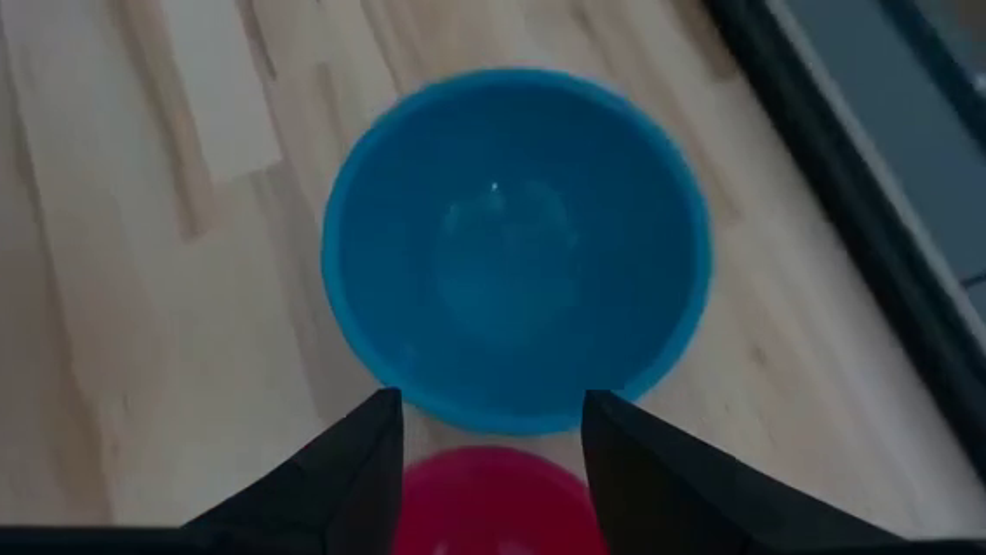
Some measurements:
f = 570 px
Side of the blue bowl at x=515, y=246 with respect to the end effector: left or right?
Right.

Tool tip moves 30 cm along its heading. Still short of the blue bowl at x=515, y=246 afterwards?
Nope.

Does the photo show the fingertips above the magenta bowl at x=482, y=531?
Yep.

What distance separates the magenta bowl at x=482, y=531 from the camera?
25.0 cm.

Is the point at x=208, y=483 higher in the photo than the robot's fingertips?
Nope.

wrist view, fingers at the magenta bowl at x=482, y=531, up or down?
Down.

